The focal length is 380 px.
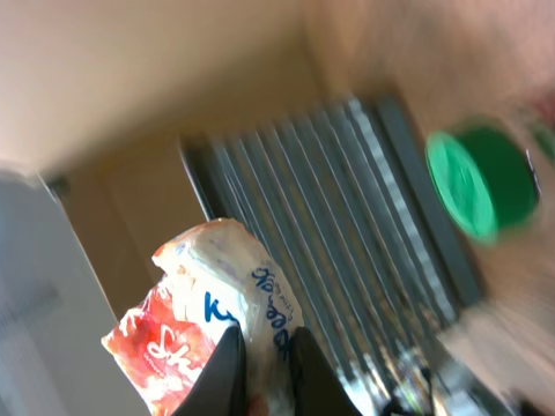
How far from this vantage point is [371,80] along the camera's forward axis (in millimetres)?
544

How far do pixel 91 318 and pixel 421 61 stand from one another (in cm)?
309.8

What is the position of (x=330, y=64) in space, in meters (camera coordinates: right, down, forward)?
(0.103, -0.281, 0.732)

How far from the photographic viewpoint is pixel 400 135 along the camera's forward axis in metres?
0.48

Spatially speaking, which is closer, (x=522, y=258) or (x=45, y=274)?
(x=522, y=258)

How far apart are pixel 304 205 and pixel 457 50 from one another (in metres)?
0.23

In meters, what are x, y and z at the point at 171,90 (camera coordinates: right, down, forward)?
(-0.247, -0.275, 0.870)

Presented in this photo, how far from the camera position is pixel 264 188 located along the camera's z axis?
472mm

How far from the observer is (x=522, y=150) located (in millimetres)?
188

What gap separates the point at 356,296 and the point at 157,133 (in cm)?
70.1

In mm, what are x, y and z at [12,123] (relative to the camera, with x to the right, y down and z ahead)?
(-539, -173, 745)

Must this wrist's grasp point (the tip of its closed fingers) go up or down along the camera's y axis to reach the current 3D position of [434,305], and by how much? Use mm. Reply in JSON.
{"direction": "down", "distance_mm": 89}

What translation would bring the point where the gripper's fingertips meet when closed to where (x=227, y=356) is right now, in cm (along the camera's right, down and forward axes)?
(-0.8, -0.5, -2.1)

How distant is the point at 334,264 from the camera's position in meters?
0.47

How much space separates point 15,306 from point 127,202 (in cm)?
219.4

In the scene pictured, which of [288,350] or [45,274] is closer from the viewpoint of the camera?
[288,350]

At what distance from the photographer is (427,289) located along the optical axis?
47.6 centimetres

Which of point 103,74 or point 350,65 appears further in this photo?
point 103,74

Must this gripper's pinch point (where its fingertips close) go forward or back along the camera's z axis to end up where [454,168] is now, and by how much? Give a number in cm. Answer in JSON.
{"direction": "forward", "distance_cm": 11.7}

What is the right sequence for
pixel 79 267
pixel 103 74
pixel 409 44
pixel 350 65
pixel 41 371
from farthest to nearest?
1. pixel 79 267
2. pixel 41 371
3. pixel 103 74
4. pixel 350 65
5. pixel 409 44

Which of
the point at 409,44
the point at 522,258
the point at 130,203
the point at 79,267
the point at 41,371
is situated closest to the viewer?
the point at 522,258

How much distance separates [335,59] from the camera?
68.4 cm

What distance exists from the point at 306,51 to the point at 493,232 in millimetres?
777

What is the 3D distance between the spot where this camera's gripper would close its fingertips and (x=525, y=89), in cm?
26.1

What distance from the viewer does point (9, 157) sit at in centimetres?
85.7

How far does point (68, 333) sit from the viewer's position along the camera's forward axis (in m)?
2.73

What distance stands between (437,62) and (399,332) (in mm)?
317
